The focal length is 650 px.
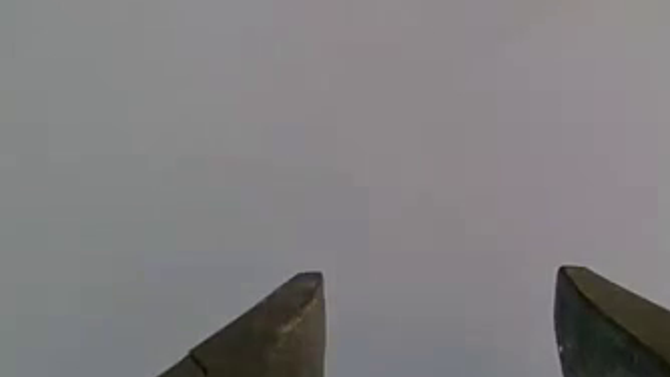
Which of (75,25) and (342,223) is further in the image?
(75,25)

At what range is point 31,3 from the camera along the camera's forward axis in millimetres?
187

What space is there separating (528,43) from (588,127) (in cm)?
2.8

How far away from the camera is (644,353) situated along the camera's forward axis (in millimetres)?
73

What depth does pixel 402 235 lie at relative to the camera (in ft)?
0.52

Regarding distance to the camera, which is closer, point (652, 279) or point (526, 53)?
point (652, 279)

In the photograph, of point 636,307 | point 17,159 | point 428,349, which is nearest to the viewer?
point 636,307

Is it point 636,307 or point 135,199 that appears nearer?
point 636,307

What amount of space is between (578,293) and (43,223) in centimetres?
12.9

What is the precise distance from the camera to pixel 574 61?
0.560 ft

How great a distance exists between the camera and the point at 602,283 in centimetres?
9.5

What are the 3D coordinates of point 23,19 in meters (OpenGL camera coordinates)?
(-0.086, 0.047, -0.185)

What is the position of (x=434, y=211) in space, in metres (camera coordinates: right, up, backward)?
(0.025, -0.006, -0.159)

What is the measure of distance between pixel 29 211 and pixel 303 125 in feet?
0.23

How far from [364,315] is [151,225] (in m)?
0.06

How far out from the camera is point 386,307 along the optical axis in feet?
0.50

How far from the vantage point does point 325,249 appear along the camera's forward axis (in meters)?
0.16

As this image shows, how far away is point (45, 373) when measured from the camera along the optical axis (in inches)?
5.99

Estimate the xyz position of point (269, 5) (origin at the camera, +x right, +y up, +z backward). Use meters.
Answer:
(-0.018, 0.051, -0.182)

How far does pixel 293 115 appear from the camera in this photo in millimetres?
170

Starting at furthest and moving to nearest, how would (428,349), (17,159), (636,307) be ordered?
1. (17,159)
2. (428,349)
3. (636,307)

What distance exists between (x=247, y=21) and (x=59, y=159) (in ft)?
0.20
